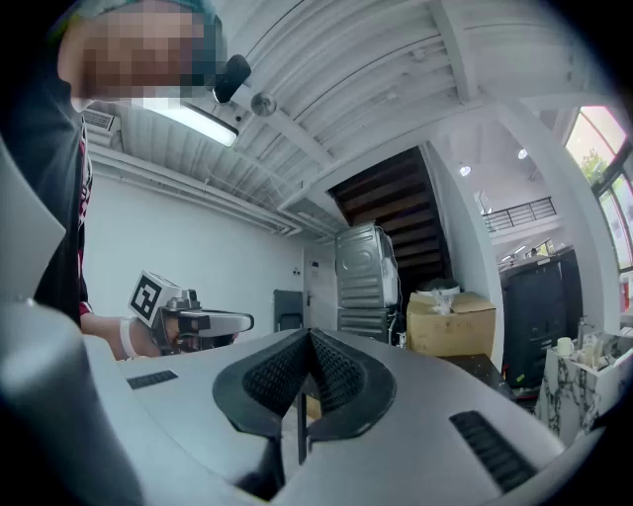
The spot at (321, 253) — depth? (Unit: feet) Reply in plain English. It's 12.0 ft away.
depth check: the spot at (232, 142) beyond the spot at (355, 163)? Nope.
How far does the camera sit from the spot at (340, 276)? (Unit: feet) Reply in plain English. I'd say 5.0 ft.
